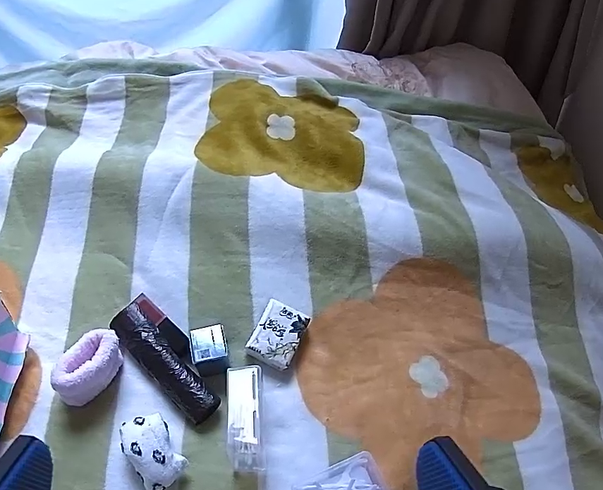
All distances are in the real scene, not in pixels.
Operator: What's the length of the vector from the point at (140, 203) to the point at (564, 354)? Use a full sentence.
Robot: The vector from the point at (140, 203) to the point at (564, 354) has a length of 21.6 inches.
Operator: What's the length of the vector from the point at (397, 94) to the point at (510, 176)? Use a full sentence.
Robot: The vector from the point at (397, 94) to the point at (510, 176) has a length of 9.3 inches.
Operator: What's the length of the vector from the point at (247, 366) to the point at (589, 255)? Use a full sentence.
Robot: The vector from the point at (247, 366) to the point at (589, 255) has a length of 18.4 inches.
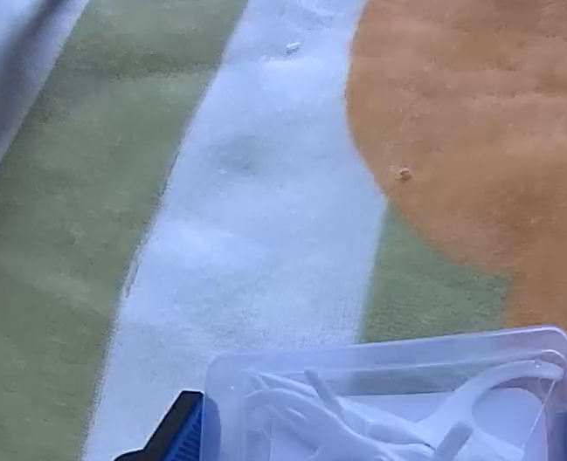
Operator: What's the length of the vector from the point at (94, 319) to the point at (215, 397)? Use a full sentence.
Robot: The vector from the point at (94, 319) to the point at (215, 397) has a length of 1.8 inches.
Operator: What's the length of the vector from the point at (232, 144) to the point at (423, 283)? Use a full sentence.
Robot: The vector from the point at (232, 144) to the point at (423, 283) has a length of 2.7 inches.
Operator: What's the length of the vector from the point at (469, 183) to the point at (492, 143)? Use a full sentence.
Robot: The vector from the point at (469, 183) to the point at (492, 143) has a length of 0.5 inches.
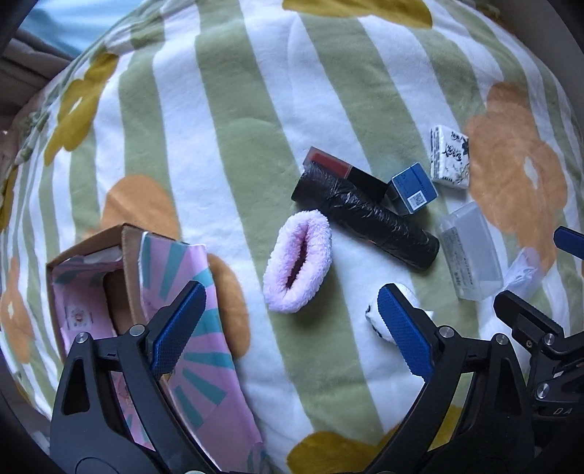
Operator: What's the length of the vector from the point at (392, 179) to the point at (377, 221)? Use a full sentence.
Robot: The vector from the point at (392, 179) to the point at (377, 221) has a length of 1.5 inches.
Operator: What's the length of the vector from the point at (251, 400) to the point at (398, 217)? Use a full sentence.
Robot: The vector from the point at (251, 400) to the point at (398, 217) has a length of 9.2 inches.
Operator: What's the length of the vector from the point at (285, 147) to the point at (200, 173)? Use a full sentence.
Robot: The vector from the point at (285, 147) to the point at (200, 173) has a length of 3.6 inches.
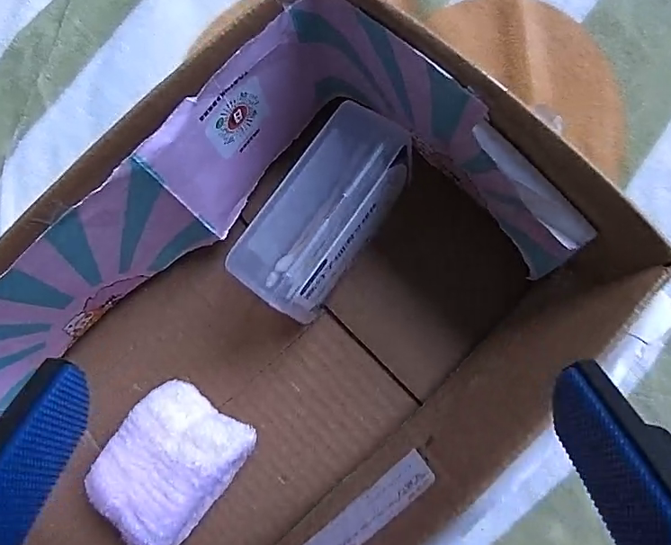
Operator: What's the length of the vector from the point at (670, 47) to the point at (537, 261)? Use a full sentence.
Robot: The vector from the point at (670, 47) to the point at (537, 261) has a length of 5.7 inches.
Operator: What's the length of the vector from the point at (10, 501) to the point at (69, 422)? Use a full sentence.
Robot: The vector from the point at (10, 501) to the point at (69, 422) has a length of 1.1 inches.
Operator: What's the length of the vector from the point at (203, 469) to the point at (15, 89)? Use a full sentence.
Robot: The vector from the point at (203, 469) to the point at (15, 89) has a length of 9.7 inches.
